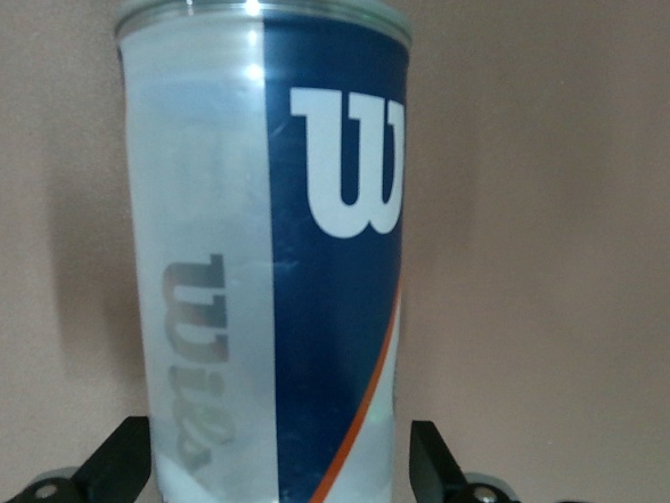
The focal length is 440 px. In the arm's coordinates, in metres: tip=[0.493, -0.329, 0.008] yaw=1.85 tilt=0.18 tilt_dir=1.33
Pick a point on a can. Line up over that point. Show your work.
Can: at (266, 105)
Spot straight below the gripper: (277, 422)
Gap right in the image ≈ -0.005 m
Gap up in the image ≈ 0.109 m
Image right, in the arm's axes = (cos(yaw), sin(yaw)) = (cos(1.85), sin(1.85)) = (-0.276, 0.961)
Image up, in the arm's axes = (-sin(yaw), cos(yaw)) = (-0.961, -0.276)
Move = gap right × image right + gap up × image up = -0.005 × (-0.276, 0.961) + 0.109 × (-0.961, -0.276) = (-0.103, -0.035) m
Goal = tip + move = (0.493, -0.329) + (-0.103, -0.035) = (0.390, -0.364) m
Length of the move = √((-0.103)² + (-0.035)²) = 0.109 m
Lined up before the move (within 0.02 m)? 0.109 ≥ 0.02, so no
